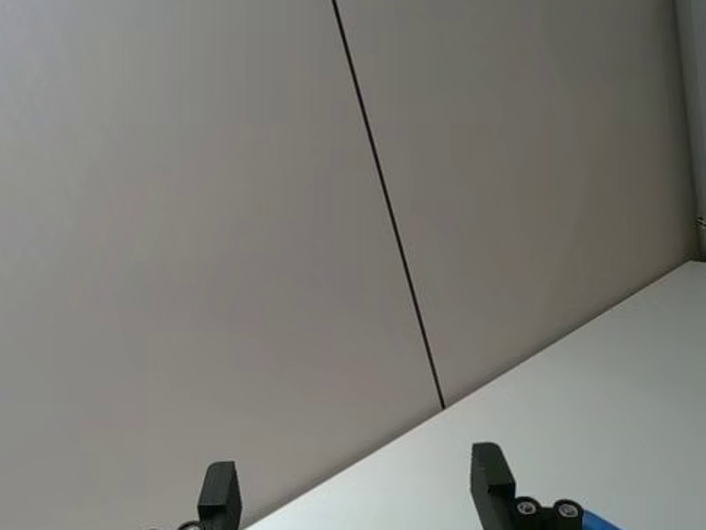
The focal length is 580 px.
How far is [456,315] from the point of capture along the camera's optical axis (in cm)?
59.8

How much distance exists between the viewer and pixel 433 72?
1.810 ft

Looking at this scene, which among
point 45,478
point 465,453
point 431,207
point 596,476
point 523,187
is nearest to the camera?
point 45,478

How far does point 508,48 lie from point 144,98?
366 mm

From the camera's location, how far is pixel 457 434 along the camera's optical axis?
545 mm

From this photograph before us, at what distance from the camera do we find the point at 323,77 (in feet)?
1.638

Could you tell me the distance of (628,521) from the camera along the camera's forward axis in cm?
40.0

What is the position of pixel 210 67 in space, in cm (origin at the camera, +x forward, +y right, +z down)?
(44.9, -11.2, -15.5)

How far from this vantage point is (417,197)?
1.836 feet

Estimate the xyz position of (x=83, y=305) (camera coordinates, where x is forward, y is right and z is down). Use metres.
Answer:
(0.415, -0.199, 0.030)

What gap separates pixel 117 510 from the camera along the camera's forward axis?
43.9cm

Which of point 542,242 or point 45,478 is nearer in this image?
point 45,478

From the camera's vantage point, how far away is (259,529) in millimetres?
480

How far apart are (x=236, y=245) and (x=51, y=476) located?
0.223m

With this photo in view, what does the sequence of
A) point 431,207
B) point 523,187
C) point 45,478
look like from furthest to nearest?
point 523,187 > point 431,207 > point 45,478

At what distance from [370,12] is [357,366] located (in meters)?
0.322

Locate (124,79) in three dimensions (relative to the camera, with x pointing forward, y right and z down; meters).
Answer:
(0.418, -0.168, -0.136)

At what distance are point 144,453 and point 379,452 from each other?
0.714ft

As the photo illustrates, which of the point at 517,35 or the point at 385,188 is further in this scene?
the point at 517,35

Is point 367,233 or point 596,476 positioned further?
point 367,233

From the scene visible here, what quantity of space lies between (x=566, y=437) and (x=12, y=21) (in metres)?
0.539

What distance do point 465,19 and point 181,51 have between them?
0.280m

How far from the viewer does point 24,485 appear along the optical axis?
0.403 metres
